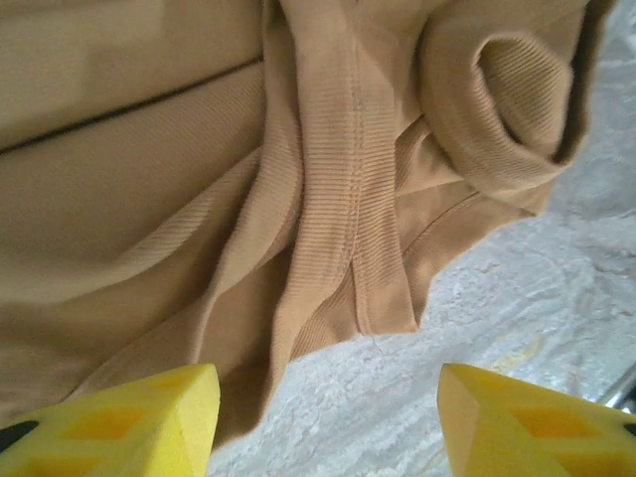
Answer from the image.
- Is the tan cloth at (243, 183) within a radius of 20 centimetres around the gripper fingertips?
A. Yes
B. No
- A
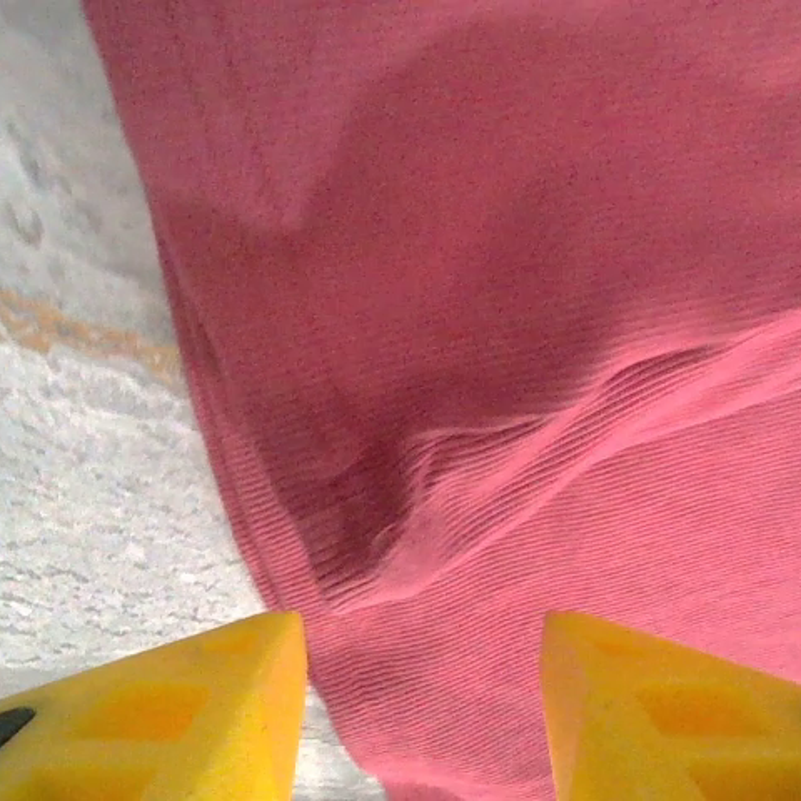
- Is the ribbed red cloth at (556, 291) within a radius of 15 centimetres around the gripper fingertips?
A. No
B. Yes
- B
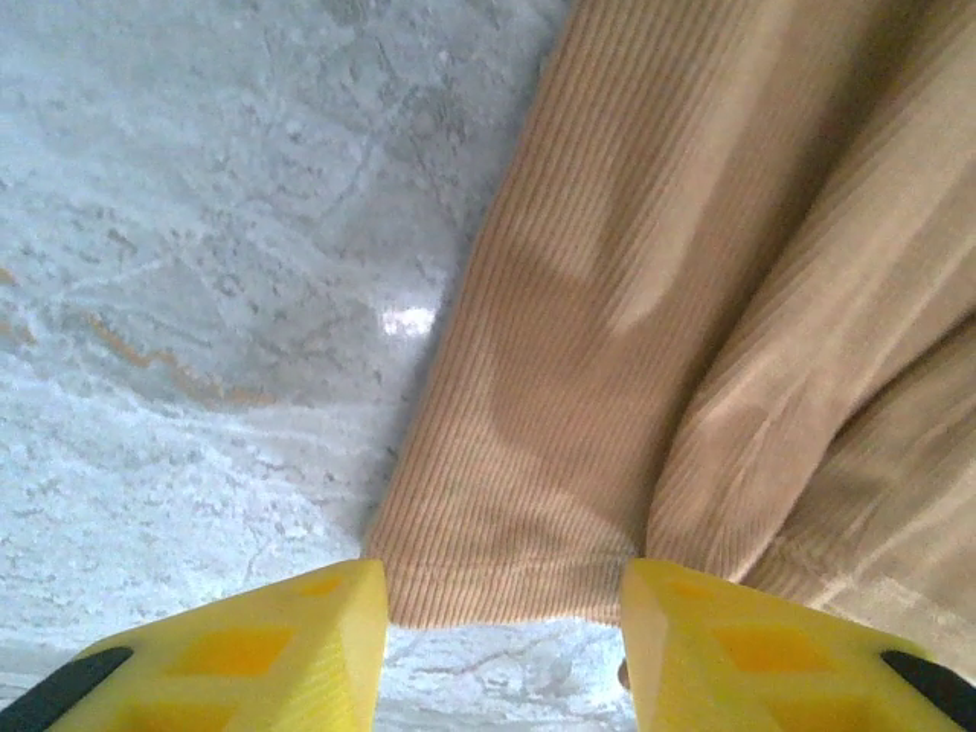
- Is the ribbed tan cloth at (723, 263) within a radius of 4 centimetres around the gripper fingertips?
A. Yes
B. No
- B
